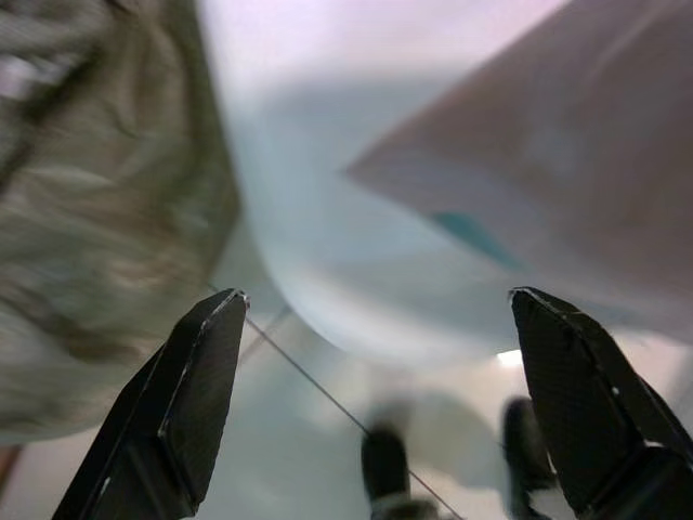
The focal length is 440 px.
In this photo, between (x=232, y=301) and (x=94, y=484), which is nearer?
(x=94, y=484)

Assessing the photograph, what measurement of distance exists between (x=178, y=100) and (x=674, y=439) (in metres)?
0.426

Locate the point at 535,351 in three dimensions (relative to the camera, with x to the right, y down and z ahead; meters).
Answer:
(0.042, 0.021, 0.100)

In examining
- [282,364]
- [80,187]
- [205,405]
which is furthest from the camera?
[282,364]

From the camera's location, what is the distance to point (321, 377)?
67.7 centimetres

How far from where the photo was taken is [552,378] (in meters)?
0.091

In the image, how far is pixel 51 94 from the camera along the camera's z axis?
304 mm

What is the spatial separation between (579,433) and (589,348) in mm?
16

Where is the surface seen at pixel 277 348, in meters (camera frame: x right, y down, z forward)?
(-0.113, 0.140, 0.694)

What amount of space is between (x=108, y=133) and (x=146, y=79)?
2.27 inches

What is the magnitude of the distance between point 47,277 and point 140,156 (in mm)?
130

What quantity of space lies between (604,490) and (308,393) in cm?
63.7

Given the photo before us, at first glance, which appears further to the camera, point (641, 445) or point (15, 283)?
point (15, 283)

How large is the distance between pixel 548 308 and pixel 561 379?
16 millimetres

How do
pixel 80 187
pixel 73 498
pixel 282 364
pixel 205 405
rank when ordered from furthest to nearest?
1. pixel 282 364
2. pixel 80 187
3. pixel 205 405
4. pixel 73 498

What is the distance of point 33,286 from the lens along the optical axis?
0.369m

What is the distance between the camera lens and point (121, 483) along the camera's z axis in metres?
0.064

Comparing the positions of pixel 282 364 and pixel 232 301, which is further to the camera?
pixel 282 364

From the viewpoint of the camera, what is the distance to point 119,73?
0.352 m

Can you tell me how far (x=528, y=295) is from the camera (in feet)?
0.349

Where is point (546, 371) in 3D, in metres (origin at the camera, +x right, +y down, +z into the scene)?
(0.042, 0.024, 0.094)

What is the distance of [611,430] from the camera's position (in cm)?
7.1

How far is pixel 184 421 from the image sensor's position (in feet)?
0.242
